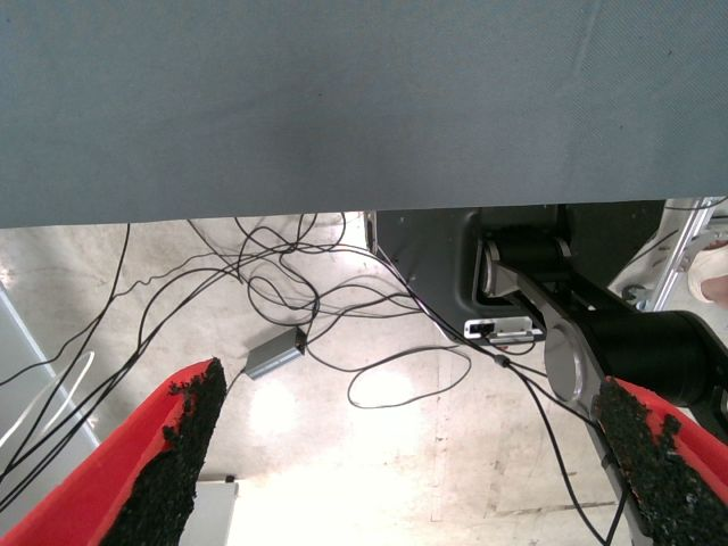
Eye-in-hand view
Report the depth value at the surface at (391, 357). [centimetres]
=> Close to 149.5 centimetres.
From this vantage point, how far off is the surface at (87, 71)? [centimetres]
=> 20.4 centimetres.
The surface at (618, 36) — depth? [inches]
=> It's roughly 8.2 inches from the lens.
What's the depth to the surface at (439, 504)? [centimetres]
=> Around 205.1 centimetres.
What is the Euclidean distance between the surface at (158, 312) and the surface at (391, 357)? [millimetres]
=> I'd say 753 millimetres.
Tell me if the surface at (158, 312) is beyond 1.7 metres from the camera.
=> No
